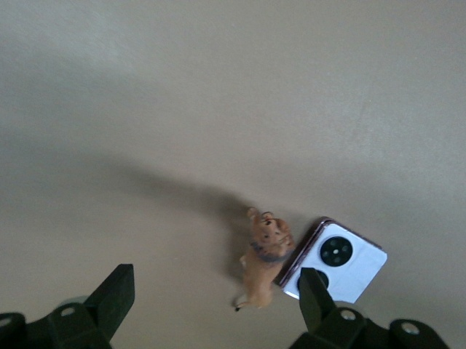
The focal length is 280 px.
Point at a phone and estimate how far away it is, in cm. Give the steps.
Position in the image: (346, 261)
Opposite edges: (298, 246), (363, 290)
Size in pixels = sqrt((363 - 298)^2 + (290 - 246)^2) = 78 px
Physical size ≈ 7.5 cm
Depth = focal length * physical size / size in pixels = 280 * 7.5 / 78 = 26.9 cm
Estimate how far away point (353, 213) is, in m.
0.271
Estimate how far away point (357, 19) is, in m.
0.232
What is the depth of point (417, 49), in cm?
23.9
